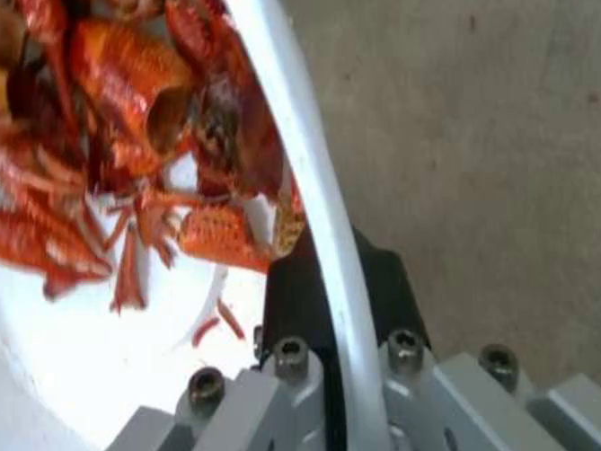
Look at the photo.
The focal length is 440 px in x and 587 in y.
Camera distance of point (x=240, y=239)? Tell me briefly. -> The depth is 16.3 cm.
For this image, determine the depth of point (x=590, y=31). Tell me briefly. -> That's 63.7 cm.
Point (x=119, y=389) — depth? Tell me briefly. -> 20.2 cm or so.
